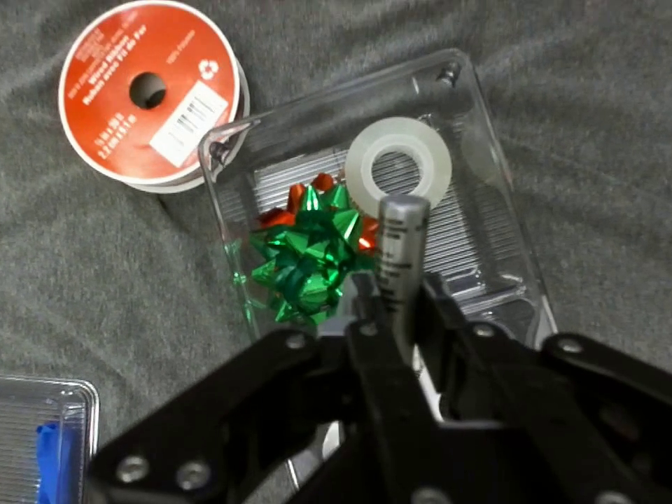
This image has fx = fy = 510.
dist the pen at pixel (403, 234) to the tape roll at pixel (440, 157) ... 0.132 m
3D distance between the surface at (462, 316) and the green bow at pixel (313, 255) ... 0.110 m
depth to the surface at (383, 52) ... 0.284 m
